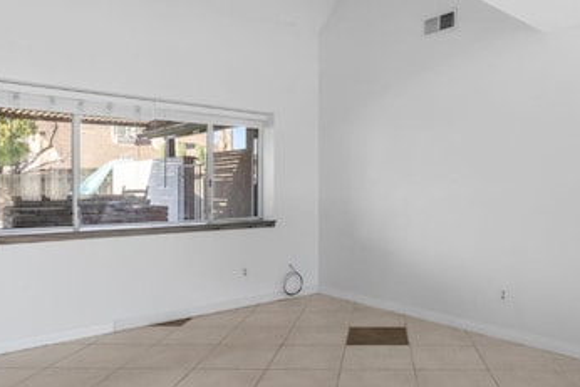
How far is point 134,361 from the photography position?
11.5 feet

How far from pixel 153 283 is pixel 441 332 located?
2.52 m

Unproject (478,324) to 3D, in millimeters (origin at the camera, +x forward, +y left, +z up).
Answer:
(3617, -1535, -1063)

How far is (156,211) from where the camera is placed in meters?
4.66

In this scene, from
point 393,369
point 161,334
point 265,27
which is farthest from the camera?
point 265,27

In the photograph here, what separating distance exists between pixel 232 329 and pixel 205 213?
49.7 inches

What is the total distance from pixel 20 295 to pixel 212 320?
55.9 inches

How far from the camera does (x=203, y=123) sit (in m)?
4.79

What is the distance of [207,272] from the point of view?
471cm

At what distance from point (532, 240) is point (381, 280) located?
1689 millimetres

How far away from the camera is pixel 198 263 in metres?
4.67

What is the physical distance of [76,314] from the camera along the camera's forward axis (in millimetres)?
4094

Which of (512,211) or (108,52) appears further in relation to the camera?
(108,52)

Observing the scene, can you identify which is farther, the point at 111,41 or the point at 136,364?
the point at 111,41

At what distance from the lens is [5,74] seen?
3.77 metres

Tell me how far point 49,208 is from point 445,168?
319 centimetres

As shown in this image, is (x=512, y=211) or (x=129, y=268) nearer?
(x=512, y=211)

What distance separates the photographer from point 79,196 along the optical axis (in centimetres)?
424

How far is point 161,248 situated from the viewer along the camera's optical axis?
14.7 ft

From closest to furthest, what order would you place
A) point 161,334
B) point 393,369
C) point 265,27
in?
point 393,369 < point 161,334 < point 265,27

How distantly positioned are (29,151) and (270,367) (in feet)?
8.12

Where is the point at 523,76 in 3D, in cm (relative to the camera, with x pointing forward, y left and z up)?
(324, -175, 88)

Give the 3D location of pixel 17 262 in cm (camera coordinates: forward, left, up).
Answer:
(385, 190, -49)
